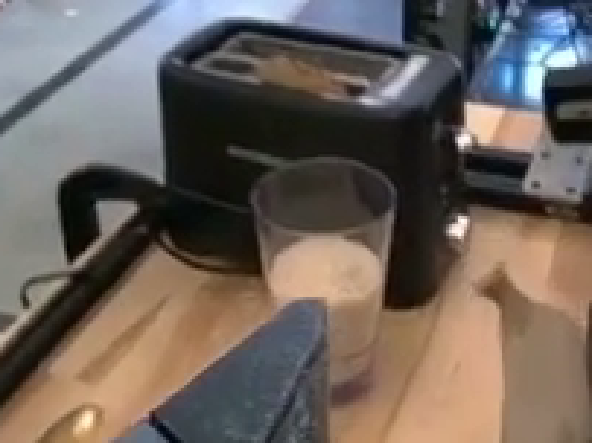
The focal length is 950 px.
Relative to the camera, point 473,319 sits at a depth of 28 inches.
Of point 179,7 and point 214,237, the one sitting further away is point 179,7.
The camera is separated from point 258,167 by 28 inches.
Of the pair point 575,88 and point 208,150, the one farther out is point 208,150.
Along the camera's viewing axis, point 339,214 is 24 inches out.
